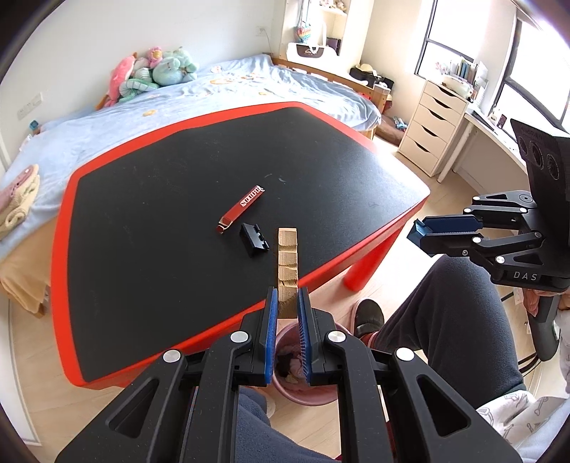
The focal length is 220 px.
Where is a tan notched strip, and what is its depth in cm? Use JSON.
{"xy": [287, 264], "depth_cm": 13.2}
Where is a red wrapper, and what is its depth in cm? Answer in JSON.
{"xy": [241, 209], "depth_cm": 28.5}
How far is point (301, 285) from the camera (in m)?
0.247
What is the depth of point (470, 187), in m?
1.436
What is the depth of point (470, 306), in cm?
21.6
